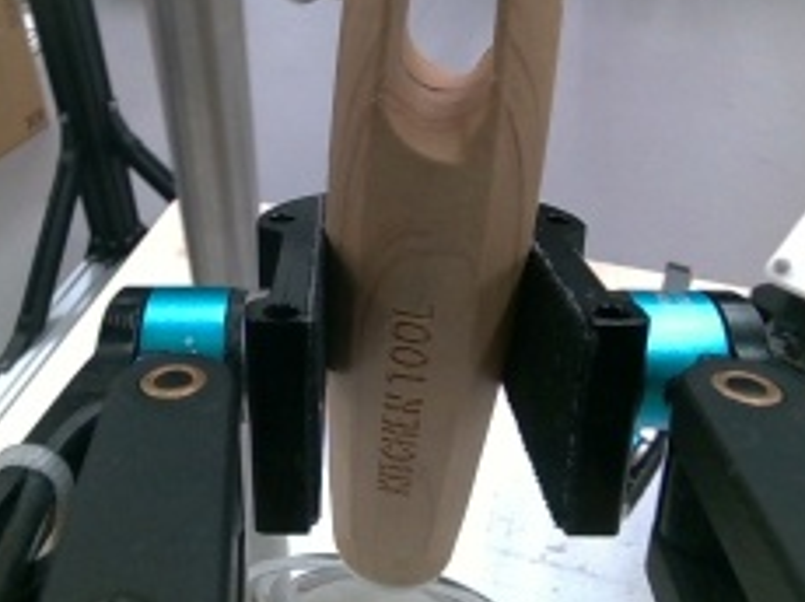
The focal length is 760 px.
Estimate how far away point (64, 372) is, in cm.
56.1
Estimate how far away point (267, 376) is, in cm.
8.0
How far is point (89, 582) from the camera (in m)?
0.048
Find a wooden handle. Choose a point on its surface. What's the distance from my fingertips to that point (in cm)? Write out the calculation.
Where the fingertips would meet: pixel (405, 274), depth ~ 11.4 cm
Wooden handle: pixel (439, 131), depth ~ 8.6 cm
Ahead = object depth - fingertip depth = 8.6 - 11.4 = -2.8 cm
Right of the fingertips ~ 0.2 cm
Down from the fingertips ~ -1.8 cm
Total distance = sqrt(ahead**2 + right**2 + down**2) = sqrt((-2.8)**2 + 0.2**2 + (-1.8)**2) = 3.3 cm
